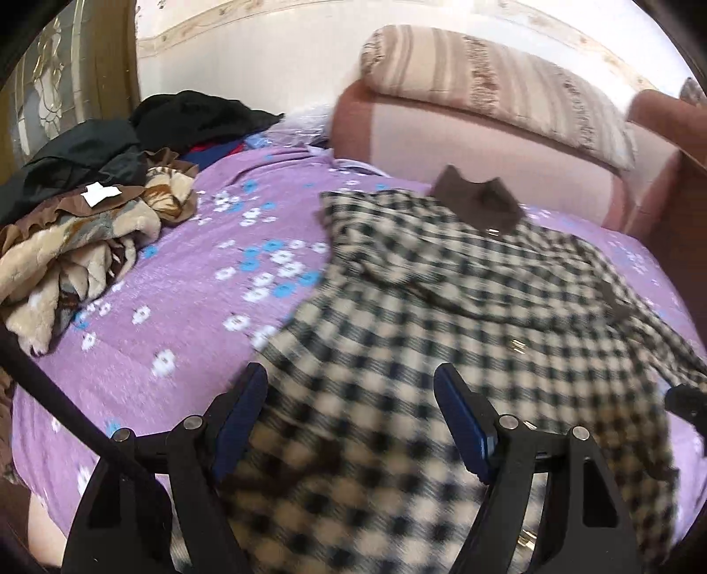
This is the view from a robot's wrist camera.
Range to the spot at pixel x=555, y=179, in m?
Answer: It's about 0.443m away.
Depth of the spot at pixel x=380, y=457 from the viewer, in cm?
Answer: Roughly 14.7cm.
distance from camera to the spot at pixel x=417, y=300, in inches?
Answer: The depth is 9.9in.
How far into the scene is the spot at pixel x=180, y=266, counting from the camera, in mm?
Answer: The camera is 282mm from the spot at pixel x=180, y=266.
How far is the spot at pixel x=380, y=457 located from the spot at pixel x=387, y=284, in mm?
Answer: Approximately 151mm.
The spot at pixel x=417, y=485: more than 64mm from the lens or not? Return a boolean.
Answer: true
